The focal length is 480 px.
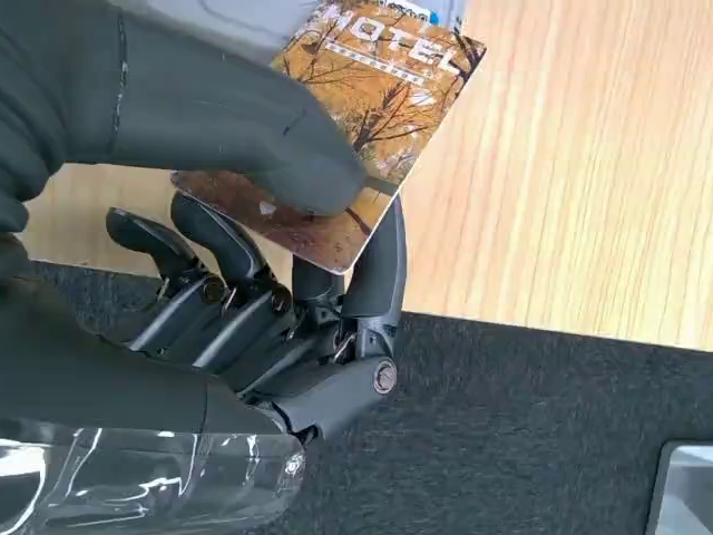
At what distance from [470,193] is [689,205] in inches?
4.95

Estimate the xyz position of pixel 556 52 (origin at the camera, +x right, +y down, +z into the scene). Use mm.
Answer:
(91, -98, 220)

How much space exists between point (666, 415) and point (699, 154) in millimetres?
1284

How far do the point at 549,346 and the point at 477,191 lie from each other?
1.004 meters

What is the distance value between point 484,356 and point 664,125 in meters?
0.872

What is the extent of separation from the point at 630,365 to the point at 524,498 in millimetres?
424

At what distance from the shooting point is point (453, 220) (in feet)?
0.705

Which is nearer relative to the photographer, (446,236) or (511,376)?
(446,236)

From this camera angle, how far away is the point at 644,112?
236mm

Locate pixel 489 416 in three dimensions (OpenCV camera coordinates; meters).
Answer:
(0.299, 0.334, 1.080)

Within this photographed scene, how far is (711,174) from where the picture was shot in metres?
0.250

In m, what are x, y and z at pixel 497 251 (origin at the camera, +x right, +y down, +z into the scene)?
(0.065, -0.007, 0.223)

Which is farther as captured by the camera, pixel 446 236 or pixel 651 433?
pixel 651 433

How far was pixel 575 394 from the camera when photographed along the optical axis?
1154 millimetres

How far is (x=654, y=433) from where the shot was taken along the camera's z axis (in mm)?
1255

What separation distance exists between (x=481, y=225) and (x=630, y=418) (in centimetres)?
125.6

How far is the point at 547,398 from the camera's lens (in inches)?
44.38

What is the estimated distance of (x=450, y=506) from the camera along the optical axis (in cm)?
107.0

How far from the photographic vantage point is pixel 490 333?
106.0 cm

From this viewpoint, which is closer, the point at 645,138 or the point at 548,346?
the point at 645,138

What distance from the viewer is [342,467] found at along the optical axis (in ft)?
3.204
